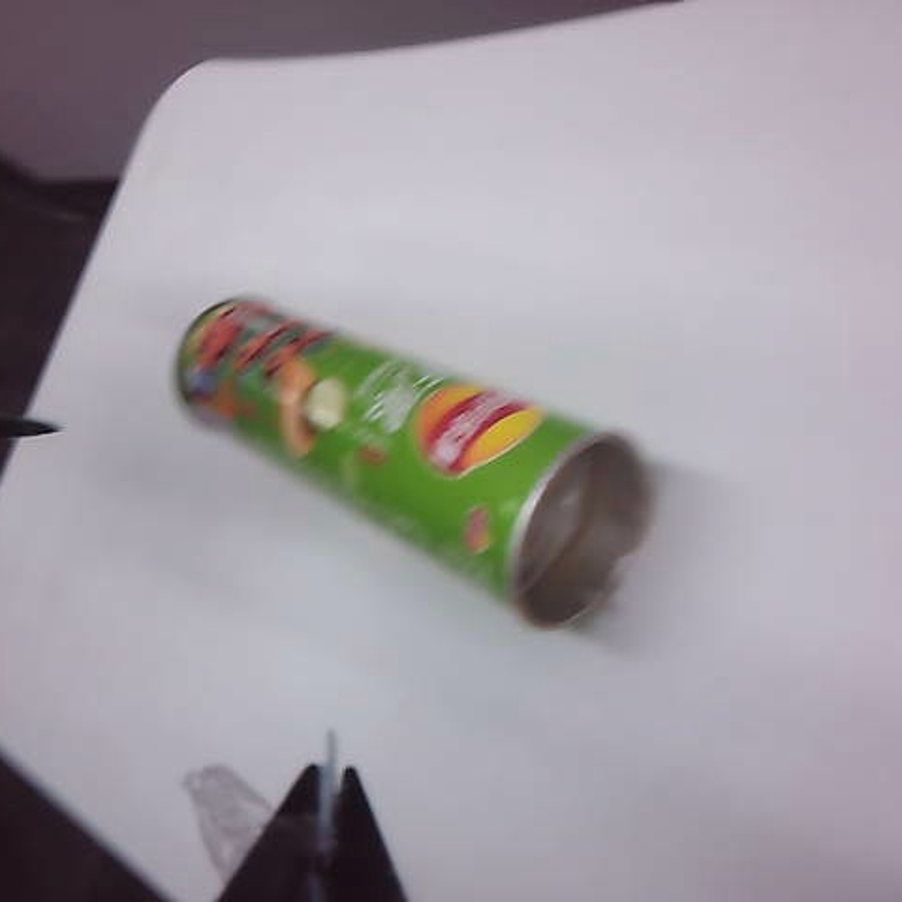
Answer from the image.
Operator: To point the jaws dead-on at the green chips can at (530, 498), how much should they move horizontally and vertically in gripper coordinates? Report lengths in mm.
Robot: right by 42 mm, down by 63 mm
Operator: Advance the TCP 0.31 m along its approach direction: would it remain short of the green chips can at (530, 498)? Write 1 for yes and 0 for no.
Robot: 0
